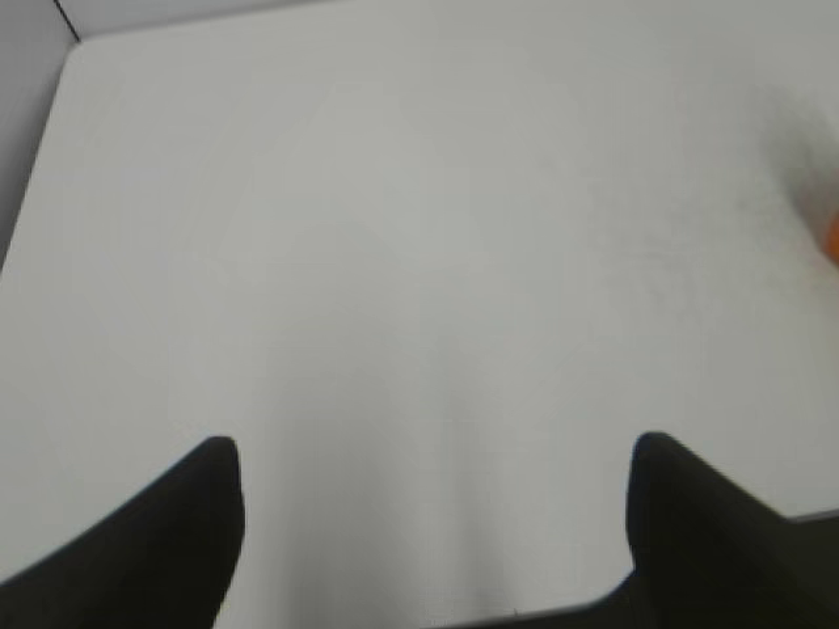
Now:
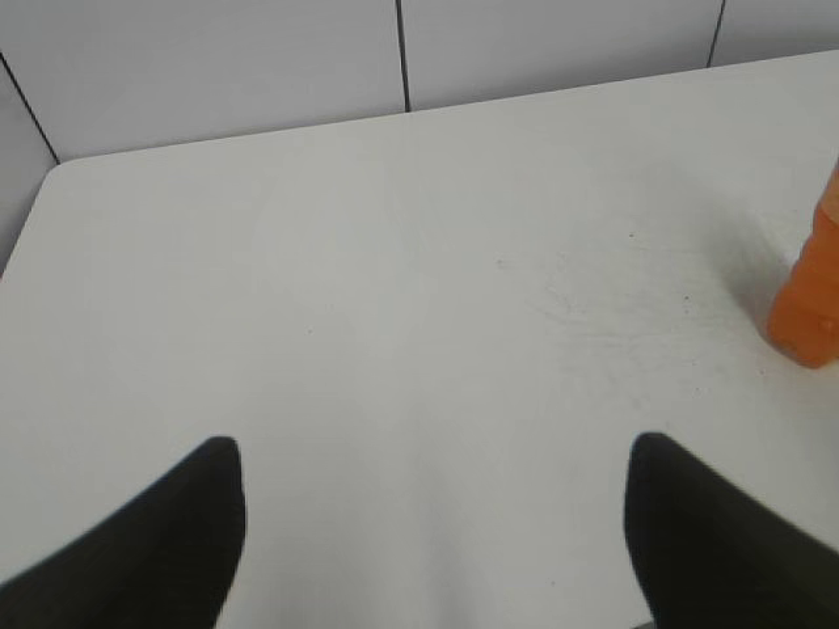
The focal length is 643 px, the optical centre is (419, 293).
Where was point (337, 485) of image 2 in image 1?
[373, 390]
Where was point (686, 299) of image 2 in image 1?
[740, 206]
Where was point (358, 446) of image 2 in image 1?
[393, 352]
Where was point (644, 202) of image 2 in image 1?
[703, 96]
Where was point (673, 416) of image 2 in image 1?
[716, 331]
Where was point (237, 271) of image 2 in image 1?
[268, 167]
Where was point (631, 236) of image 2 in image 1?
[686, 135]
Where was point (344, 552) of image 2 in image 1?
[380, 455]
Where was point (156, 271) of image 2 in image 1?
[185, 165]
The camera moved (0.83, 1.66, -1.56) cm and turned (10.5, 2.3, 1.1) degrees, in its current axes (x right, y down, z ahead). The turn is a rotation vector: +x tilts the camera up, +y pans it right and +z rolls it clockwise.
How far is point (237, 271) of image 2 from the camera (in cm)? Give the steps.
In image 1: (268, 167)
Lens distortion: small
Corrected for the turn = (268, 167) rotated by (-10.5, -2.3, -1.1) degrees = (242, 289)
Parallax in y = 289 − 271 = 18 px
Pixels from centre = 289 − 293 = -4 px
Depth = (focal length × move down − pixels from centre × move ahead) ÷ parallax = (643 × 1.66 − (-4) × (-1.56)) ÷ 18 = (1067.38 − 6.24) ÷ 18 = 1061.14 ÷ 18 = 59.0 cm
